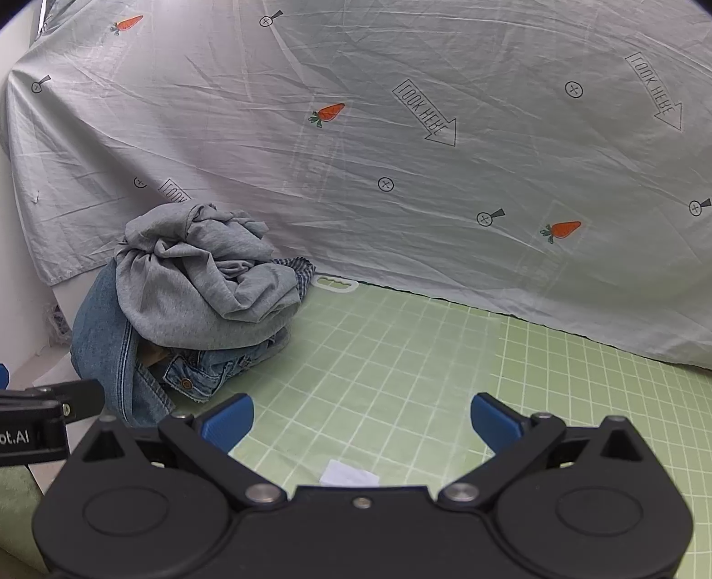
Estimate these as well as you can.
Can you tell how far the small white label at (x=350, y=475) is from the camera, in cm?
32.2cm.
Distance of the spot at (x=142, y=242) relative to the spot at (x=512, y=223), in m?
0.582m.
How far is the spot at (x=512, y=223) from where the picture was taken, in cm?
55.1cm.
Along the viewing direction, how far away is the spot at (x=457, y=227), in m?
0.599m.
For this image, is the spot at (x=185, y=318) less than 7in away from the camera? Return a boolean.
False
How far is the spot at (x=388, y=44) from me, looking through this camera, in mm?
483mm.
